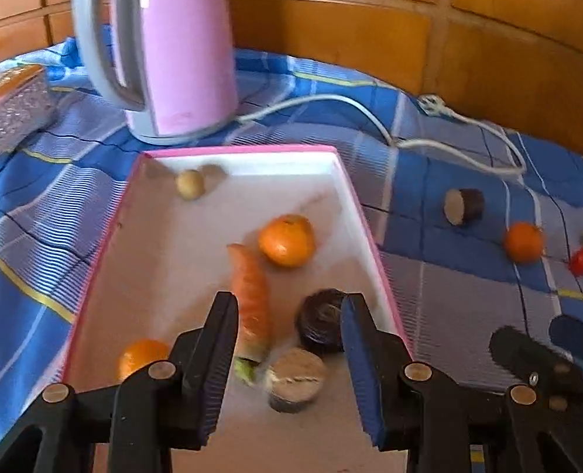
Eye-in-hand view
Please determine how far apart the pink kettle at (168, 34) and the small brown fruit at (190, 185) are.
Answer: 15.3 centimeters
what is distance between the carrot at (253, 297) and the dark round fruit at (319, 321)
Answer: 4.1 centimeters
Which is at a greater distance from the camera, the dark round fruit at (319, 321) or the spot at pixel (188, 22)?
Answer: the spot at pixel (188, 22)
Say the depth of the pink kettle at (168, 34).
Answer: 29.3 centimeters
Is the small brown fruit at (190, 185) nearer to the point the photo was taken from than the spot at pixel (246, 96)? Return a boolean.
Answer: true
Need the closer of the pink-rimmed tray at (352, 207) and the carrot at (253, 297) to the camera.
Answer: the carrot
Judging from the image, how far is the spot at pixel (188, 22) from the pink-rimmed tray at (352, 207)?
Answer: 23.8 centimeters
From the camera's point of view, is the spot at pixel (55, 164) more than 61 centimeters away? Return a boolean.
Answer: false
